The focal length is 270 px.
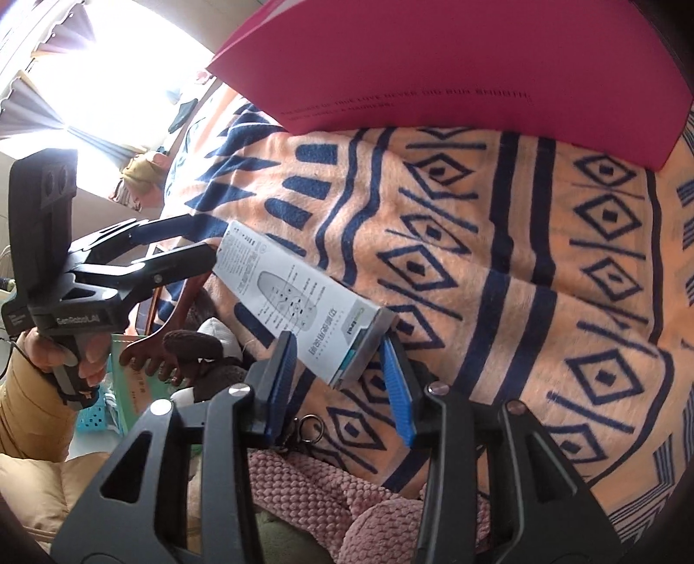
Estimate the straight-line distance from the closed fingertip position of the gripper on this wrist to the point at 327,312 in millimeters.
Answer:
18

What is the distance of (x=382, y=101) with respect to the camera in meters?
0.137

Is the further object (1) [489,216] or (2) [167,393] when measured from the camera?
(2) [167,393]

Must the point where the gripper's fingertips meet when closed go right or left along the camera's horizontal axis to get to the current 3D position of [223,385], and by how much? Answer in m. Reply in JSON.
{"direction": "left", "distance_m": 0.066}

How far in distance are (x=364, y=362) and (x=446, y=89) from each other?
5.68 inches

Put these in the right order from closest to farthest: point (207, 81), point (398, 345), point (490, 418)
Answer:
1. point (490, 418)
2. point (398, 345)
3. point (207, 81)

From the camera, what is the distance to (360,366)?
0.393 feet

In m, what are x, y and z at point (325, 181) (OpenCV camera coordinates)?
(-0.008, -0.065, 0.184)

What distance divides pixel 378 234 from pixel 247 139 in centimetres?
21.1

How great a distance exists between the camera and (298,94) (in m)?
0.154

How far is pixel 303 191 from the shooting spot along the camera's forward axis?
0.636 ft

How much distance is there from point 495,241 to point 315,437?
0.146 meters

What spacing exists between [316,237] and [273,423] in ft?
0.380

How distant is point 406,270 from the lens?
125 millimetres

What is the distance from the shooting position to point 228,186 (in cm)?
25.5

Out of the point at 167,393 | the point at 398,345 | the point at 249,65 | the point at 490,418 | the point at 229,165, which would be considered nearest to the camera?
the point at 490,418

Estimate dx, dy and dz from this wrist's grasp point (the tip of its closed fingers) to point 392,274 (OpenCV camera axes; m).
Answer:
(0.027, -0.035, 0.003)

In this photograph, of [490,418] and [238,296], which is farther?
[238,296]

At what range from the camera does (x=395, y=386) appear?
0.088 metres

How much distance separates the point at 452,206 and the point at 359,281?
6.6 centimetres

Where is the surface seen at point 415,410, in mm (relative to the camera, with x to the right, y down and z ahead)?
(24, 42, 71)

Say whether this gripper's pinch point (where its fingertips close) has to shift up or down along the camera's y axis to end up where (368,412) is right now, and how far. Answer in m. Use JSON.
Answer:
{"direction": "down", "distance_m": 0.039}

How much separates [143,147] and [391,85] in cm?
251.9

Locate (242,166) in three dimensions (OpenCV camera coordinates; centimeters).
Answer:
(-9.7, -10.9, 25.0)

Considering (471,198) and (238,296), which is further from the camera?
(238,296)

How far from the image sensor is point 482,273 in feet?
0.326

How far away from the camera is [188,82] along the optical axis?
165.9 cm
